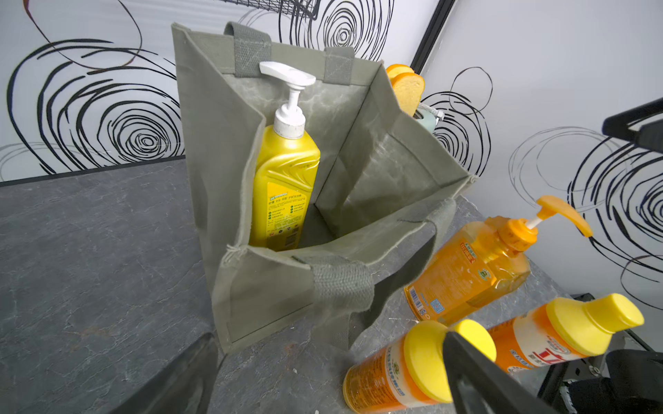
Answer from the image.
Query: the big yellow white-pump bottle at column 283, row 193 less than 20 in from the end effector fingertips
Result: yes
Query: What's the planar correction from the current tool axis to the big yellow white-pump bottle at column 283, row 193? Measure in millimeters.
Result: Go 61 mm to the left and 34 mm down.
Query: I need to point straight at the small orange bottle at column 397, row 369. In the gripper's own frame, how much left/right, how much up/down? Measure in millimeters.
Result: In the end effector's frame, pointing the fingers straight at the small orange bottle at column 397, row 369 calls for a shift of 59 mm to the right and 117 mm down.
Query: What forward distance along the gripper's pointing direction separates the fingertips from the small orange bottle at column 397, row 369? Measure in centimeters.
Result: About 5.7 cm.
